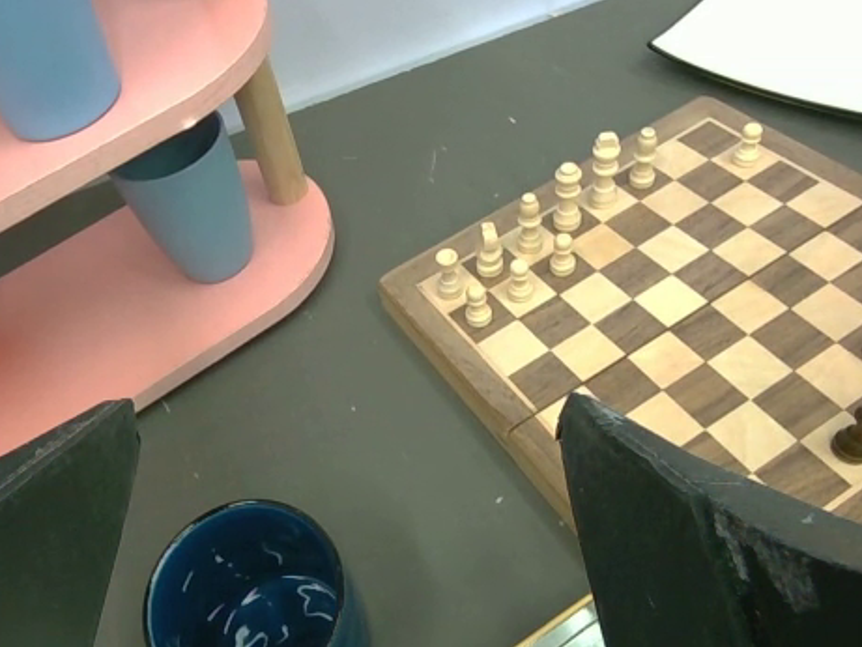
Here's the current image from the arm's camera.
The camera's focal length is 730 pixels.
Q: What is the depth gap between the gripper fingertips and the brown-and-cream checked wooden board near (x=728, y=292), along the approach direction only? Round it. Reply in plain English.
A: The brown-and-cream checked wooden board: 8 inches.
Q: Straight-line distance, gripper fingertips to the dark blue mug near (x=253, y=616)? Round it. Reply in plain English.
A: It's 10 inches.
Q: hmm, the brown-and-cream checked wooden board... left of my hand or right? Reply in plain English.
A: My answer: right.
